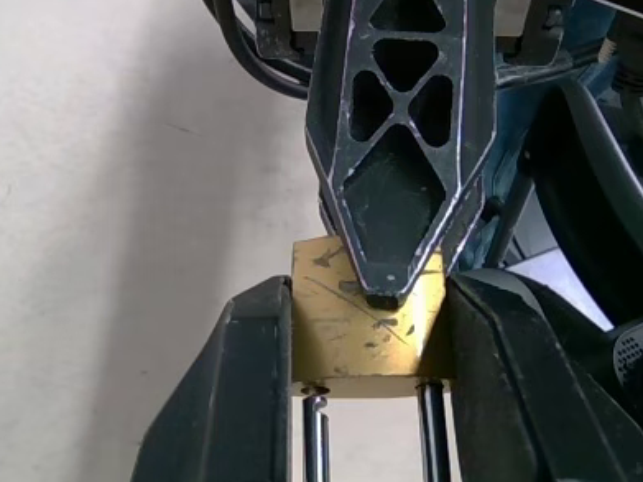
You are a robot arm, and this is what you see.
Input: If I'm looking through this camera, how far away is the spot at pixel (x=313, y=112)? Report lengths in inches. Number only.
Output: 4
Input: What's the distance from my viewpoint to the spot at pixel (x=63, y=306)? Report lengths in inches. Number only.
Output: 8
Input: What is the direct line distance between the spot at pixel (x=63, y=306) and the spot at pixel (x=341, y=324)? Report lengths in inches. Number only.
Output: 6
